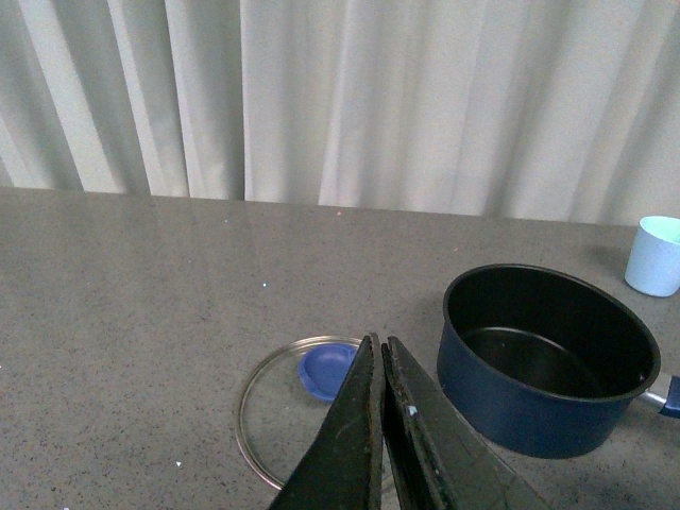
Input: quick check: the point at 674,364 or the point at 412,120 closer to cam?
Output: Depth-wise, of the point at 674,364 and the point at 412,120, the nearer is the point at 674,364.
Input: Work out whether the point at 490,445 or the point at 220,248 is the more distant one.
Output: In this photo, of the point at 490,445 and the point at 220,248, the more distant one is the point at 220,248.
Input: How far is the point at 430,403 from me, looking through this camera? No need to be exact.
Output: The point at 430,403 appears at a camera distance of 3in.
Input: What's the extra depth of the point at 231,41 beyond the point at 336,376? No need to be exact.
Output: Relative to the camera, the point at 231,41 is deeper than the point at 336,376 by 10in.
